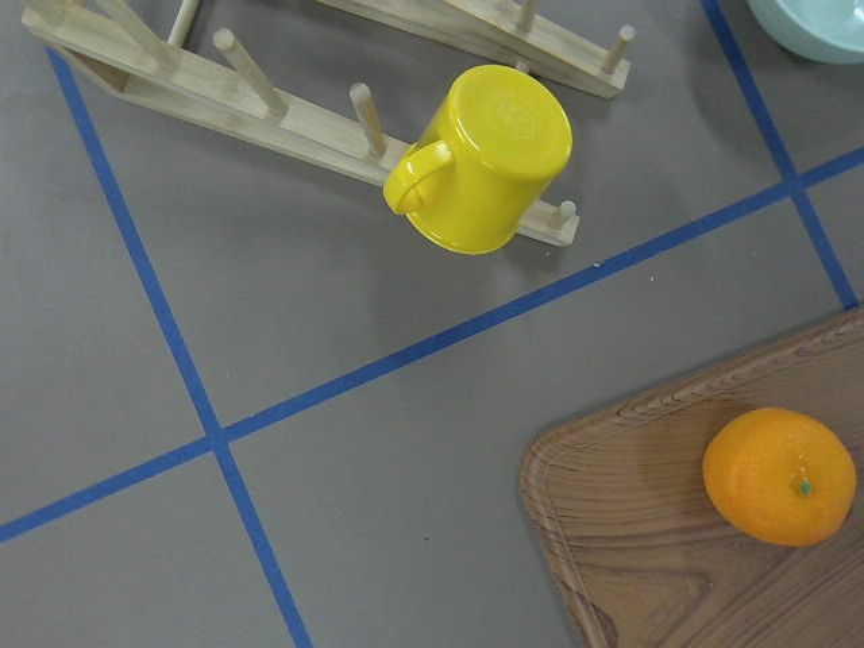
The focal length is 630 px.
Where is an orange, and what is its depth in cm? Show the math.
Position in the image: (778, 473)
Edge pixels: (750, 535), (809, 417)
Size in pixels = √((809 - 750)² + (535 - 417)²) = 132 px
Physical size ≈ 7.0 cm
Distance from the camera = focal length · physical size / size in pixels = 630 · 7.0 / 132 = 33.4 cm
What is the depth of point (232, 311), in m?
0.398
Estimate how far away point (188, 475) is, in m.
0.395
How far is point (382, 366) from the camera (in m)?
0.396
